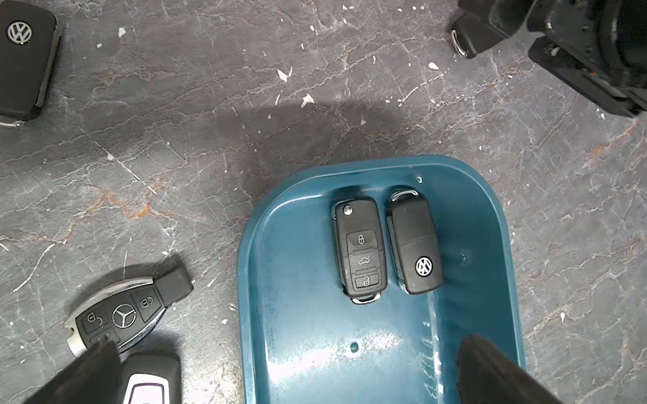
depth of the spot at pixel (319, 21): 25.4 cm
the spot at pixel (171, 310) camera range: 22.7 cm
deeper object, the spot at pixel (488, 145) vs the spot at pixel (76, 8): the spot at pixel (488, 145)
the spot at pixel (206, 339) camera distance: 23.5 cm
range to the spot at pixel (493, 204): 22.9 cm
